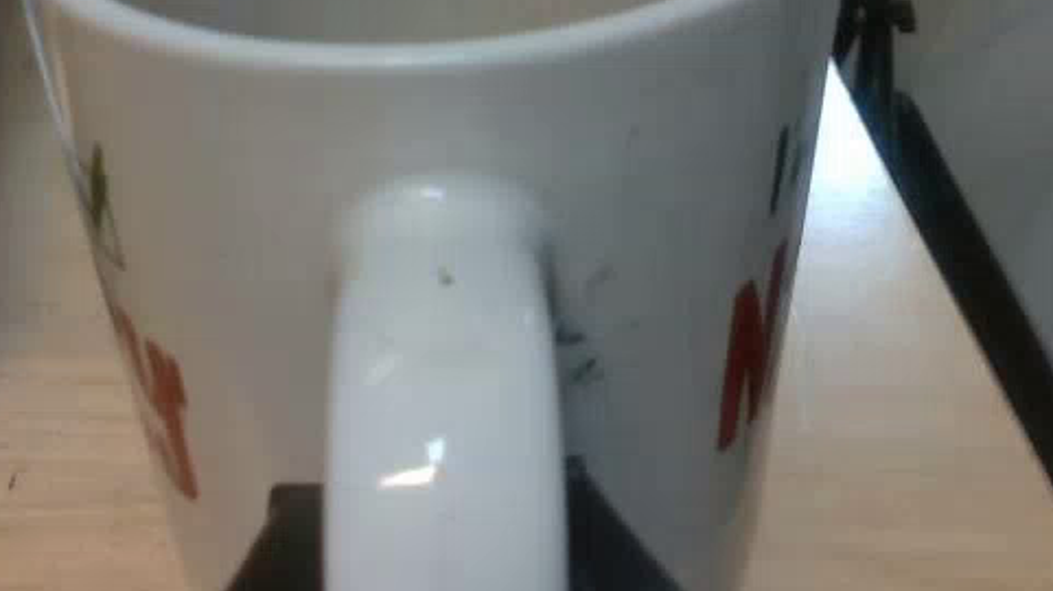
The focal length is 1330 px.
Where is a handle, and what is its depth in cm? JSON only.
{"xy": [445, 469], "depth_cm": 8.6}
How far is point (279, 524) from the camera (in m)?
0.090
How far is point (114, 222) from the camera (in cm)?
12.8
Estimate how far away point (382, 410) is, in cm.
8.9
